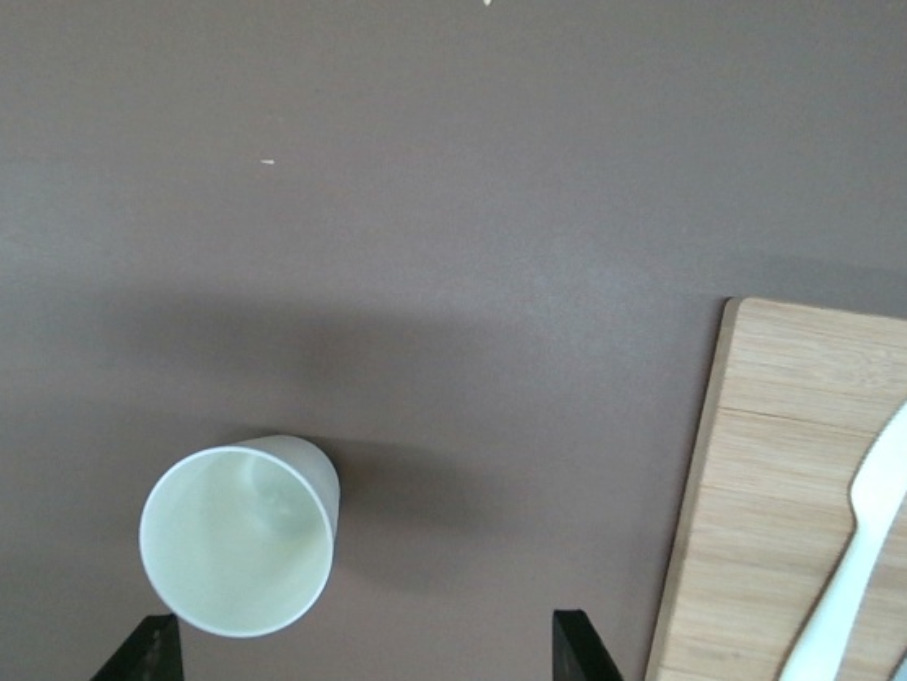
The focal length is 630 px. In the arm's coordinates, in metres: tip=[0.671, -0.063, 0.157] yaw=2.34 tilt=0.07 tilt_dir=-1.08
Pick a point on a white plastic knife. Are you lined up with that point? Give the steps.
White plastic knife: pixel (852, 571)
Spot straight below the gripper: (404, 482)
Gap right in the picture ≈ 0.209 m
Gap up in the picture ≈ -0.038 m
Picture right, in the arm's axes = (cos(yaw), sin(yaw)) = (cos(2.34), sin(2.34)) = (-0.696, 0.718)
Picture up, in the arm's axes = (-sin(yaw), cos(yaw)) = (-0.718, -0.696)
Move = gap right * picture right + gap up * picture up = 0.209 * (-0.696, 0.718) + (-0.038) * (-0.718, -0.696) = (-0.118, 0.177) m
Target = tip + move = (0.671, -0.063) + (-0.118, 0.177) = (0.553, 0.114) m
Distance to move = sqrt((-0.118)^2 + 0.177^2) = 0.213 m
Lined up (within 0.02 m)? 0.213 >= 0.02, so no
